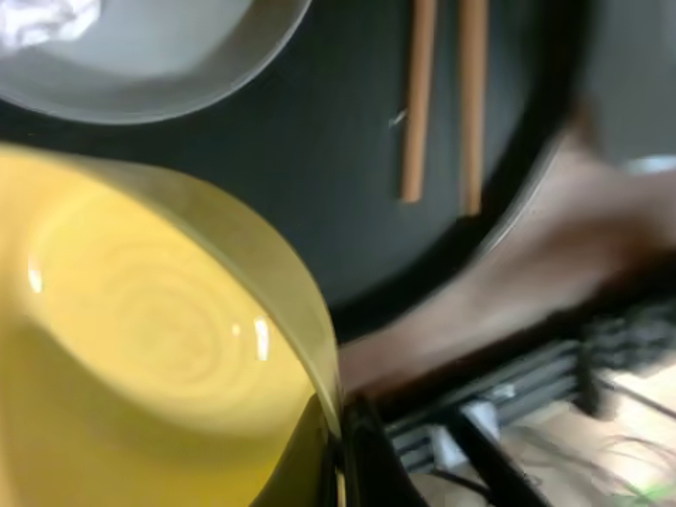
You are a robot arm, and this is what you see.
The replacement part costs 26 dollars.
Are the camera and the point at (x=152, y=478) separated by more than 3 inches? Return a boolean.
True

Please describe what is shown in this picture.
A yellow bowl is seen close to the dark tips of a gripper, beside a round black surface holding a grey dish and two thin brown sticks, with cables visible in the lower right corner.

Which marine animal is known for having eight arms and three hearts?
The octopus

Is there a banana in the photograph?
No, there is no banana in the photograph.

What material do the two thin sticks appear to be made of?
They appear to be made of wood.

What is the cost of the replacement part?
26 dollars

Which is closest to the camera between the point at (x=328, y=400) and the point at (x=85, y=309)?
point at (x=328, y=400)

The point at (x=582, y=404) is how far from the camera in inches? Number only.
15.0

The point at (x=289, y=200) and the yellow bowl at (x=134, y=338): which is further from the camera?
point at (x=289, y=200)

